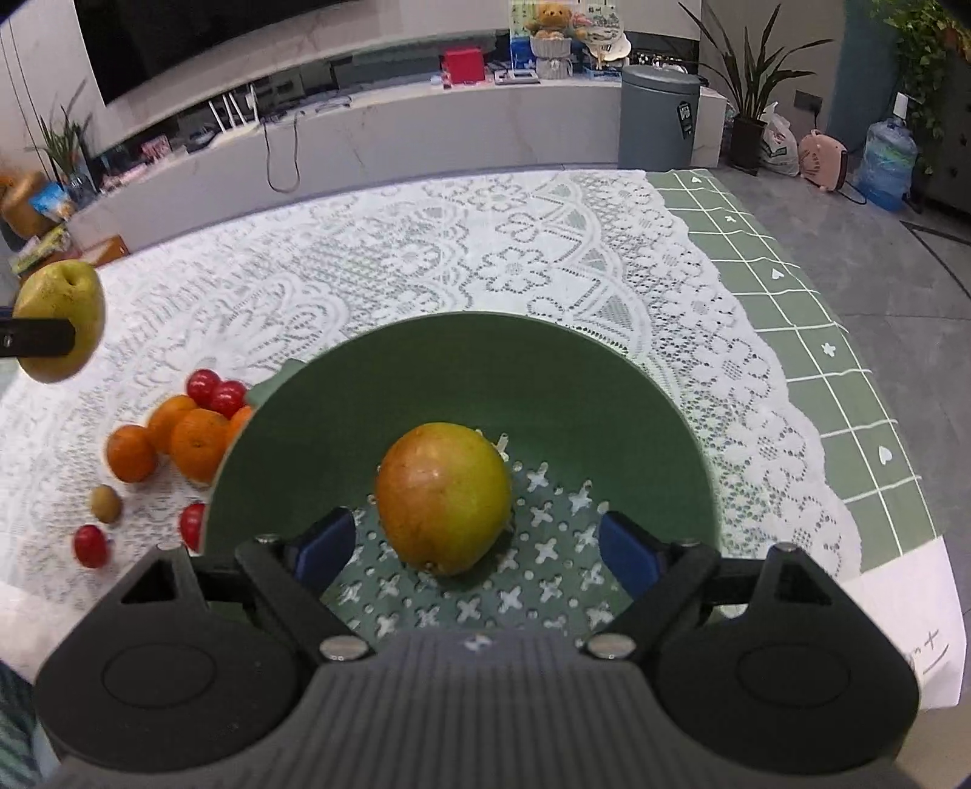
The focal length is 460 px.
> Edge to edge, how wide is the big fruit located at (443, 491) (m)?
Just about 0.060 m.
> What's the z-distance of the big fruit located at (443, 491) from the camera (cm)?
Looks like 18.8 cm.
